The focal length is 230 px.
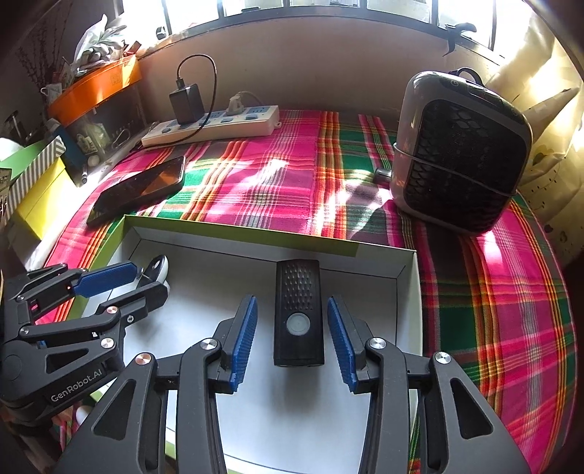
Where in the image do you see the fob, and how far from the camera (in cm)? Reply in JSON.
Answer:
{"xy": [158, 272], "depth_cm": 14.3}

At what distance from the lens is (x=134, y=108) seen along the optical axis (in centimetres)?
38.2

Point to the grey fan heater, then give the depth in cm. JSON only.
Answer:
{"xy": [460, 153], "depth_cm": 11.8}

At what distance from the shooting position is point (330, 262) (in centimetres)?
15.0

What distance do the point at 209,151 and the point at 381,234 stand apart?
0.26 meters

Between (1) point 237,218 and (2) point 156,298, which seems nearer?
(2) point 156,298

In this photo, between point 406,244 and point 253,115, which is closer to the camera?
point 406,244

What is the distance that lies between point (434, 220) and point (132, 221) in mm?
275

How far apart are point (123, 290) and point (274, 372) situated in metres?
0.15

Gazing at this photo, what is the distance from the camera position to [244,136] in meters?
0.30

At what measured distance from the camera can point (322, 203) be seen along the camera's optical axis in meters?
0.20

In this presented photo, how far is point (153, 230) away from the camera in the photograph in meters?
0.17

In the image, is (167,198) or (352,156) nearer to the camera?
(167,198)

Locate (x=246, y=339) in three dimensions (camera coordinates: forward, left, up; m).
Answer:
(0.089, 0.019, -0.040)

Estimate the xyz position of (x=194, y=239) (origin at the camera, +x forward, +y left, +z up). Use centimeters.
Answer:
(16.8, 7.6, 0.5)

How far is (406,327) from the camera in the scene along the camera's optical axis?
115 millimetres

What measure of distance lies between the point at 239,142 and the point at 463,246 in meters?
0.30

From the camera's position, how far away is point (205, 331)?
0.14m

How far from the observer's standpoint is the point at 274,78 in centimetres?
35.7

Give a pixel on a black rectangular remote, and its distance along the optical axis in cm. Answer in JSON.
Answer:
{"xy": [298, 313], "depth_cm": 12.1}
